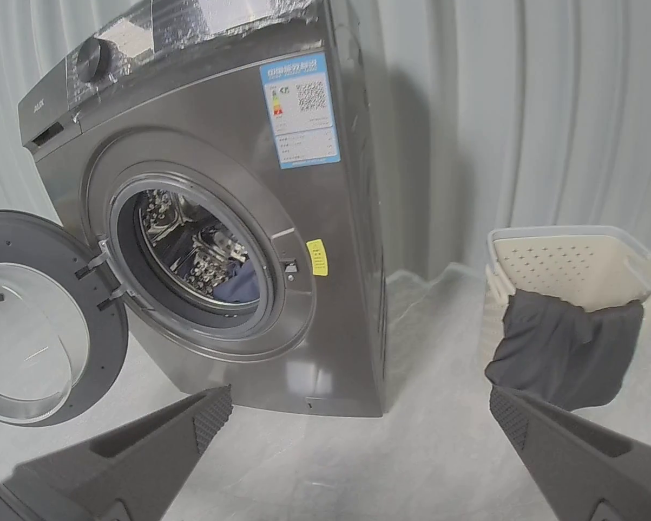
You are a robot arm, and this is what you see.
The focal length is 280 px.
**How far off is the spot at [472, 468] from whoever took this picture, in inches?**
18.4 in.

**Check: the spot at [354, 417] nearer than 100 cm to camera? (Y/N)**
Y.

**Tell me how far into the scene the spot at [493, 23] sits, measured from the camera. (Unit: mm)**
504 mm.

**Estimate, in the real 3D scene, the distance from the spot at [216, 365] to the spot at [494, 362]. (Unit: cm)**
57.2 cm.

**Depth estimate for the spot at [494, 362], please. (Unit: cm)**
44.8 cm.

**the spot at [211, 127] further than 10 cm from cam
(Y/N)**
Y.

